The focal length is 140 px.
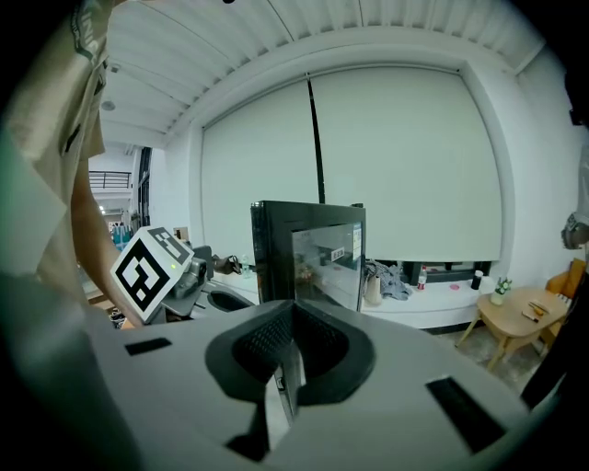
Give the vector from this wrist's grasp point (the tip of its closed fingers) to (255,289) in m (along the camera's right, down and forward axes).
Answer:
(-0.404, 0.539, 1.239)

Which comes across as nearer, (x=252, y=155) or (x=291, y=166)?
(x=291, y=166)

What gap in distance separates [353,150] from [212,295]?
1317 millimetres

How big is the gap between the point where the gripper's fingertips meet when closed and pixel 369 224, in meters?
1.152

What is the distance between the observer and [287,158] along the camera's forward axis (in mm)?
1238

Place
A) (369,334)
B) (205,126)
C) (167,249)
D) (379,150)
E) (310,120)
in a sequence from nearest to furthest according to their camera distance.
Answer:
(369,334) → (167,249) → (379,150) → (310,120) → (205,126)

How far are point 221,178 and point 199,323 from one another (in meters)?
1.925

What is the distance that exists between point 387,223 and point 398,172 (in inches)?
16.66

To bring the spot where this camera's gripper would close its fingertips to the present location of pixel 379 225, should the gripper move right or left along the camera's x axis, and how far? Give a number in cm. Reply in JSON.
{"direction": "right", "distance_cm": 69.9}

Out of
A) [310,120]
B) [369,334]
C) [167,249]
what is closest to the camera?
[369,334]

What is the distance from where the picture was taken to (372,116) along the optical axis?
90.3 cm

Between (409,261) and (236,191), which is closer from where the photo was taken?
(409,261)

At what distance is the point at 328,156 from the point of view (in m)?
1.125

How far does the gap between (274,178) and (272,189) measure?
111 millimetres

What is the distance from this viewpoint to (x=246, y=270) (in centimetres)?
146.5

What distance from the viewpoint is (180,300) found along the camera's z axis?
11.3cm

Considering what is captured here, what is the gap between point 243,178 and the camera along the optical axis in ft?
4.783

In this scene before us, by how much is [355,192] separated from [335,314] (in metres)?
1.170

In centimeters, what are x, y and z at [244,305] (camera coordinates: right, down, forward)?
(-7.4, 10.8, 18.3)

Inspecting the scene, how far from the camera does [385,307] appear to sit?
2.807 feet

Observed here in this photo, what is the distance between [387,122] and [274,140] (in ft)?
3.519

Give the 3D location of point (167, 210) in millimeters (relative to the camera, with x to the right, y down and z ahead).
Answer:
(-2298, -397, 1974)

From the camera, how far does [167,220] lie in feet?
6.575

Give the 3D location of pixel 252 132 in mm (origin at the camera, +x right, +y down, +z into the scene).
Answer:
(-484, -1132, 1349)

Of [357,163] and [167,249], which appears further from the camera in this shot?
[357,163]

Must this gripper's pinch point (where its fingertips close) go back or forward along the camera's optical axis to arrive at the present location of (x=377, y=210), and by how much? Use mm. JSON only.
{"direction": "forward", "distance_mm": 920}

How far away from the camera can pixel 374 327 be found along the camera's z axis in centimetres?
6.2
